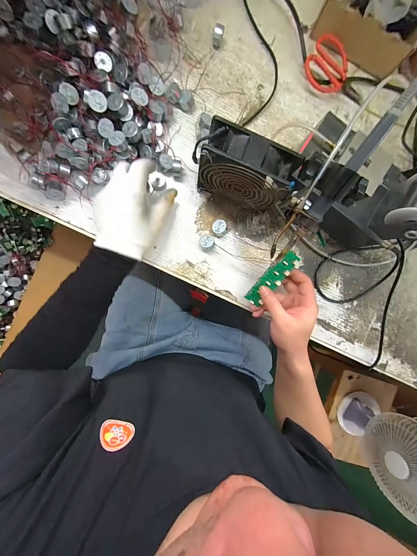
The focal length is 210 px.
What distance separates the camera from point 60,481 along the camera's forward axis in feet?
0.595

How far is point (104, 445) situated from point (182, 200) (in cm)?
34.3

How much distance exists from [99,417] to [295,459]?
277 millimetres

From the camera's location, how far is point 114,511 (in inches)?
6.92

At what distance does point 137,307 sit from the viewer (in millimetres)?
430

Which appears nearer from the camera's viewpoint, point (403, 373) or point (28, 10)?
point (28, 10)

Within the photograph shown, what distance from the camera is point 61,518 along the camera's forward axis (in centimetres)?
16.2

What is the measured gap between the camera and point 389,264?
38.6 centimetres

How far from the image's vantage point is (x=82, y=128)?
1.007ft

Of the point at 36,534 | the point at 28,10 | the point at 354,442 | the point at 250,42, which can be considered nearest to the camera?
the point at 36,534

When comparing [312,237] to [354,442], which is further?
[354,442]

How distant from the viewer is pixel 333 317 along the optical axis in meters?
0.383

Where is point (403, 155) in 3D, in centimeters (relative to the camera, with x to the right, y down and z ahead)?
(36.6, -23.0, 39.4)

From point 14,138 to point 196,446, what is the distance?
1.595 ft

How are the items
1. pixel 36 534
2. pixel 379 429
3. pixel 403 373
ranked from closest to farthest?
pixel 36 534 → pixel 403 373 → pixel 379 429

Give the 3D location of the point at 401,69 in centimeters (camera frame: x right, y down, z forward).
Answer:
(35.5, -38.4, 38.6)

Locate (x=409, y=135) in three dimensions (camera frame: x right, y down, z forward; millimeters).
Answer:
(375, -265, 391)

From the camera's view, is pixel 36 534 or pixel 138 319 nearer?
pixel 36 534

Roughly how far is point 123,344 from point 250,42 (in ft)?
1.966

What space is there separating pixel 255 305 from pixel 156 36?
0.454 meters

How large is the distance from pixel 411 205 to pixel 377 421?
0.628 m

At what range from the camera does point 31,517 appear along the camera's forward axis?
157mm

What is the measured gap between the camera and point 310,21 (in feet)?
1.189
